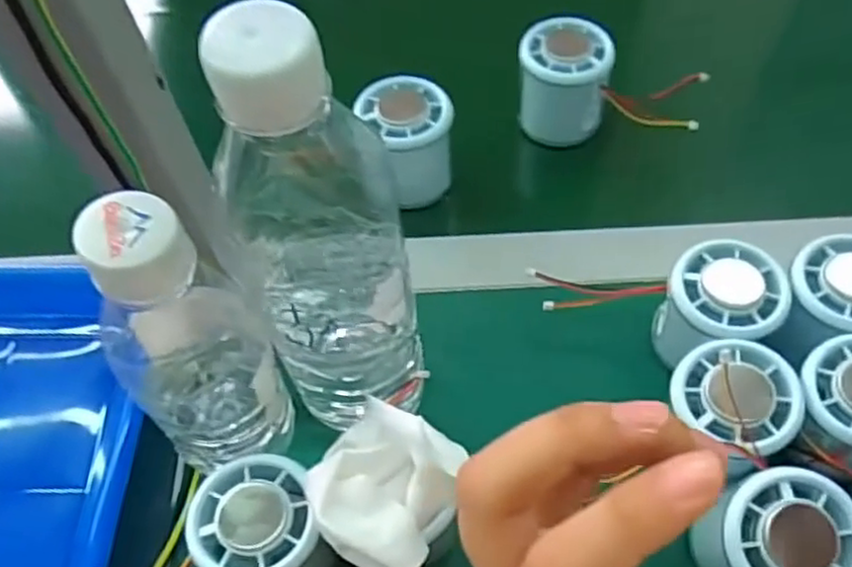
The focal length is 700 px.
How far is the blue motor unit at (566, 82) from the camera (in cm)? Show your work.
Edges: (564, 16), (564, 147)
Real size ≈ 8.6 cm
Apparent size = 147 - 16 = 131 px
Distance = focal length × real size / apparent size = 700 × 8.6 / 131 = 46.0 cm
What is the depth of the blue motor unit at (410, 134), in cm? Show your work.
Edges: (403, 75), (403, 210)
Real size ≈ 8.4 cm
Apparent size = 210 - 75 = 135 px
Distance = focal length × real size / apparent size = 700 × 8.4 / 135 = 43.6 cm
